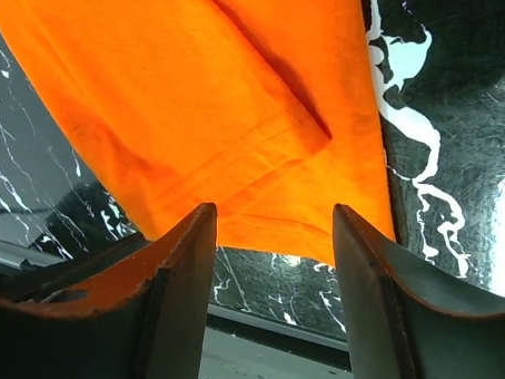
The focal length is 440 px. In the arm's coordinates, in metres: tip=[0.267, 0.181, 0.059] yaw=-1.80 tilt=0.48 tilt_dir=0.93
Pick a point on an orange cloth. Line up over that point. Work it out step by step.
Orange cloth: at (180, 20)
Where the gripper would land: (313, 152)
Gap right in the image ≈ -0.055 m
Gap up in the image ≈ 0.046 m
Image right, in the arm's axes = (cos(yaw), sin(yaw)) = (cos(-1.80), sin(-1.80)) = (-0.227, -0.974)
Image up, in the arm's axes = (-sin(yaw), cos(yaw)) = (0.974, -0.227)
Move = gap right · image right + gap up · image up = -0.055 · (-0.227, -0.974) + 0.046 · (0.974, -0.227) = (0.057, 0.043) m
New position = tip + move = (0.267, 0.181) + (0.057, 0.043) = (0.324, 0.224) m
Distance to move = √(0.057² + 0.043²) = 0.071 m
Lined up before the move (within 0.02 m)? 0.071 ≥ 0.02, so no
